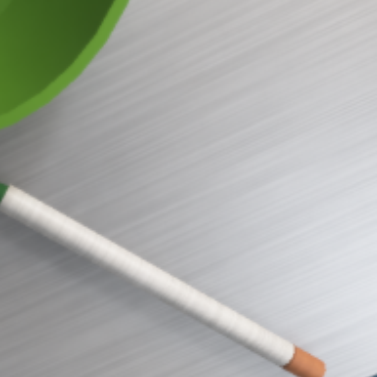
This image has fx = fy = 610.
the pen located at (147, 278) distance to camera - 0.183 meters
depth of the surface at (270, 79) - 0.192 meters
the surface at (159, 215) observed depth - 0.189 meters
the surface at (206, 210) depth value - 0.193 meters
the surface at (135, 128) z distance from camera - 0.184 meters
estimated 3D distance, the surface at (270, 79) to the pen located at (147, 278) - 0.067 meters
